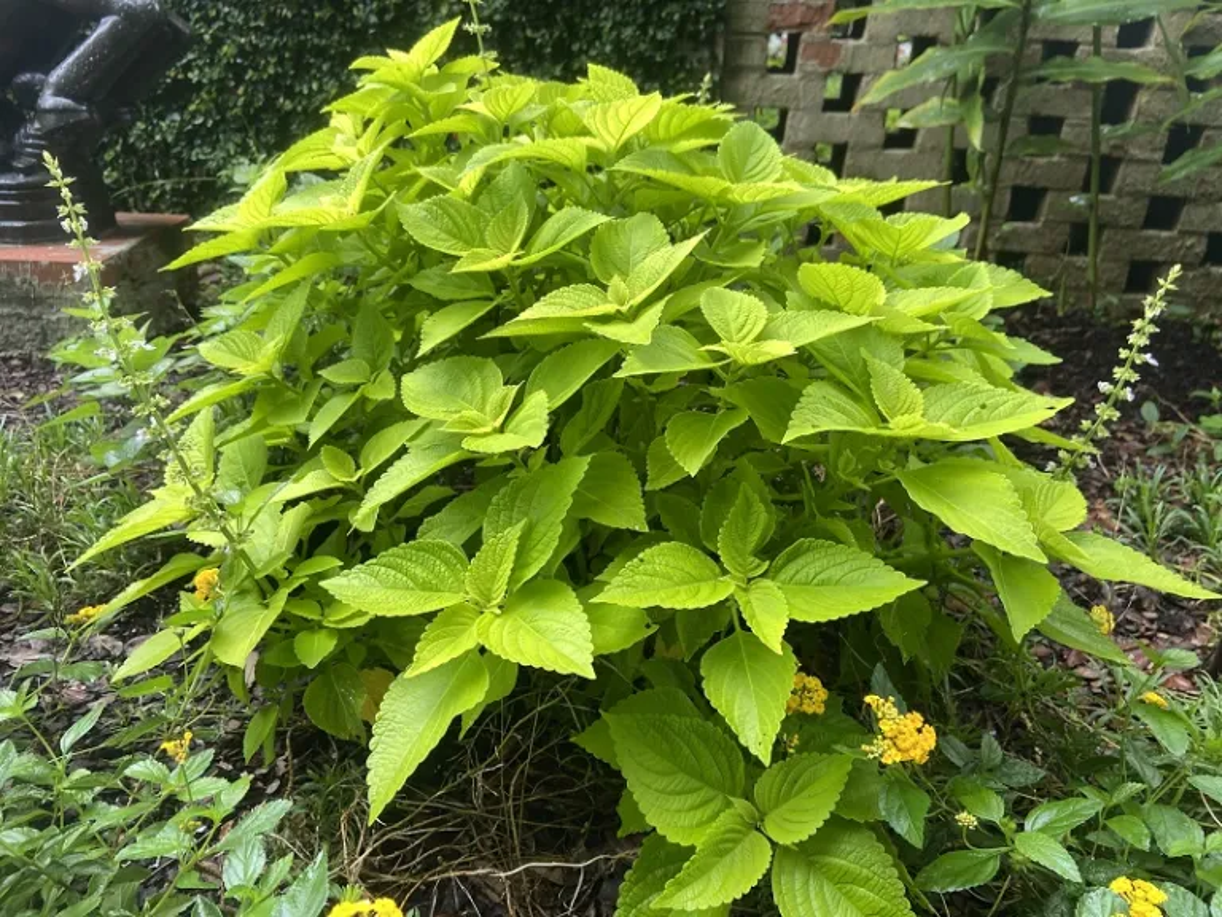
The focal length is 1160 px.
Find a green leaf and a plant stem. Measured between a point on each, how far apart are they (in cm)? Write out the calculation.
Green leaf: at (419, 721), depth ~ 66.1 cm
Plant stem: at (1093, 175), depth ~ 157.6 cm
Gap across the image ~ 93.1 cm
Depth gap = 157.6 - 66.1 = 91.5 cm
Total distance = sqrt(gap across the image**2 + depth gap**2) = sqrt(93.1**2 + 91.5**2) = 130.5 cm
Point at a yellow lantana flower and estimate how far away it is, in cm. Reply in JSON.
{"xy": [899, 734], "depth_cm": 68.5}
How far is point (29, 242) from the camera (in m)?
1.64
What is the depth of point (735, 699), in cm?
65.7
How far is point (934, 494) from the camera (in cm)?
69.8
